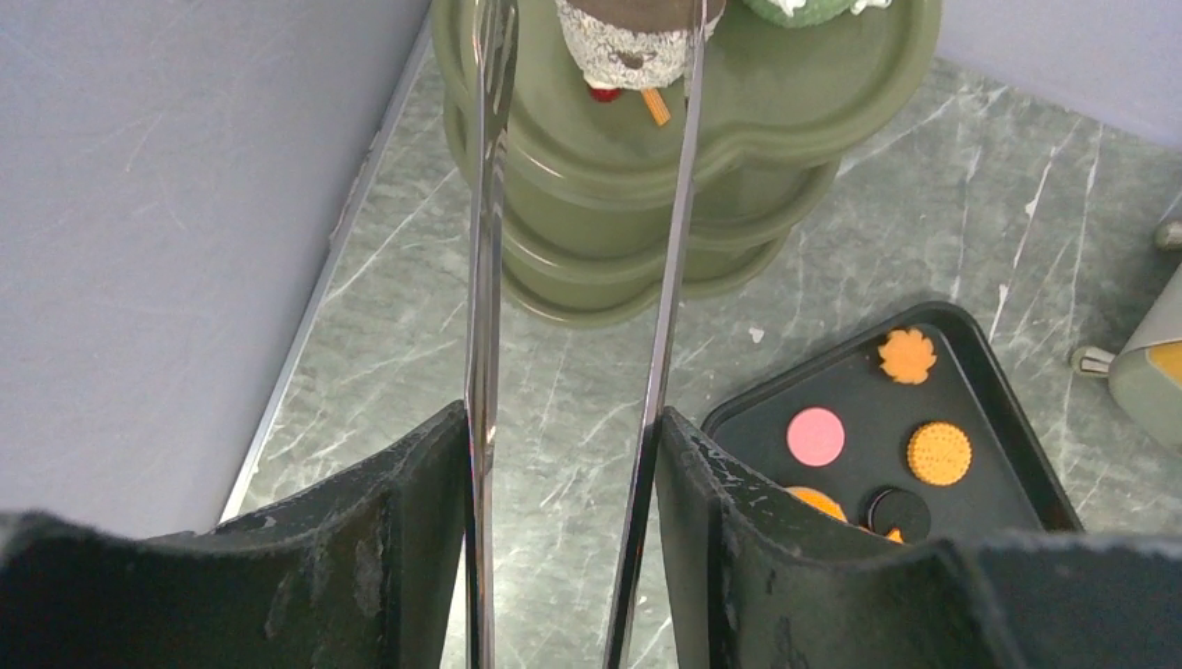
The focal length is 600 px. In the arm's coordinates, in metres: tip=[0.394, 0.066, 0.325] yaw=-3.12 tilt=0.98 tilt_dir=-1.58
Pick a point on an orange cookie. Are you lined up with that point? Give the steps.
Orange cookie: at (909, 351)
Where the gripper would land if lowered vertically: (562, 398)
Error right in the image ≈ 0.265 m
Error up in the image ≈ 0.038 m
Image right, in the arm's axes = (cos(yaw), sin(yaw)) = (cos(-3.12), sin(-3.12)) = (-1.000, -0.022)
Image up, in the arm's axes = (-sin(yaw), cos(yaw)) = (0.022, -1.000)
Move = error right × image right + error up × image up = 0.265 × (-1.000, -0.022) + 0.038 × (0.022, -1.000) = (-0.264, -0.044) m
New position = tip + move = (0.394, 0.066) + (-0.264, -0.044) = (0.130, 0.022) m
Length of the move = √((-0.264)² + (-0.044)²) = 0.268 m
Lined up (within 0.02 m)? 0.268 ≥ 0.02, so no
